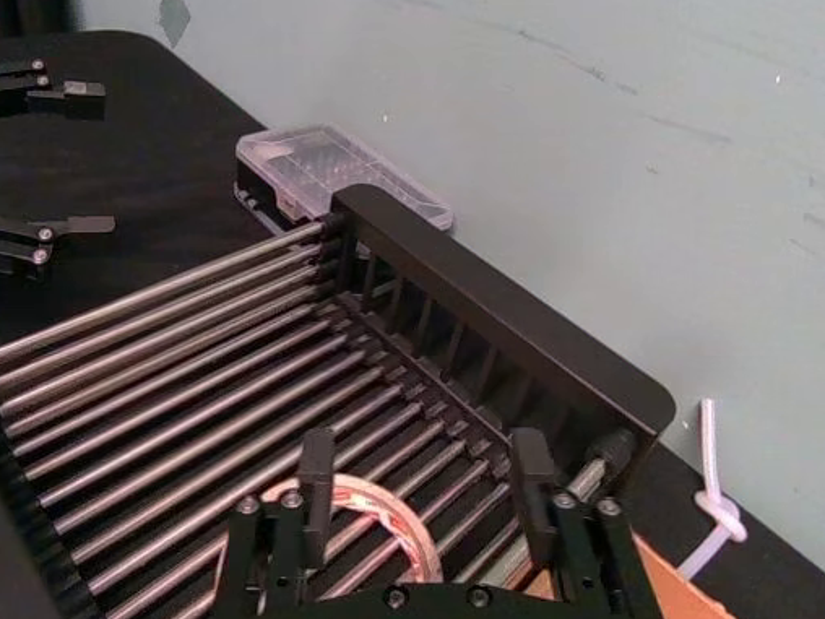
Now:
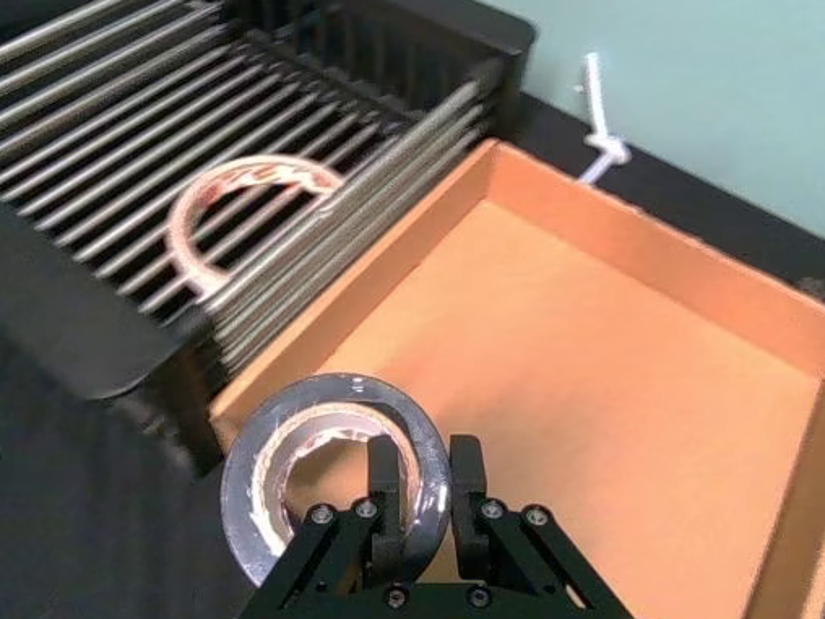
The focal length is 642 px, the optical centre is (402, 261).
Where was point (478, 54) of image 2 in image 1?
[609, 420]
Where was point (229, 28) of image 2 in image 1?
[322, 289]
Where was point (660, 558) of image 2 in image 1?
out of view
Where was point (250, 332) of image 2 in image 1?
out of view
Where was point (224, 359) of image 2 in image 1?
out of view
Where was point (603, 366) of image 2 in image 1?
out of view
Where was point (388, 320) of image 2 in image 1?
out of view
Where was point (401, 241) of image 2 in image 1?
out of view
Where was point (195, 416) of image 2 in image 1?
out of view
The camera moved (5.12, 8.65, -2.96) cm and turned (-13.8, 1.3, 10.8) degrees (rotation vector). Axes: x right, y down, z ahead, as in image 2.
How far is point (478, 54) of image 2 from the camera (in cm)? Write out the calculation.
In image 1: (609, 420)
Lens distortion: small
Corrected for the turn = (609, 420) rotated by (13.8, -1.3, -10.8) degrees = (600, 224)
Parallax in y = 224 - 54 = 170 px
Pixels from centre = 224 - 261 = -37 px
Depth = (focal length * move down - pixels from centre * move ahead) / parallax = (642 * 8.65 - (-37) * (-2.96)) / 170 = (5553.3 - 109.52) / 170 = 5443.78 / 170 = 32.0 cm
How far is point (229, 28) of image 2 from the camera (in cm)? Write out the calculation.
In image 1: (322, 289)
Lens distortion: small
Corrected for the turn = (322, 289) rotated by (13.8, -1.3, -10.8) degrees = (298, 150)
Parallax in y = 150 - 28 = 122 px
Pixels from centre = 150 - 261 = -111 px
Depth = (focal length * move down - pixels from centre * move ahead) / parallax = (642 * 8.65 - (-111) * (-2.96)) / 122 = (5553.3 - 328.56) / 122 = 5224.74 / 122 = 42.8 cm
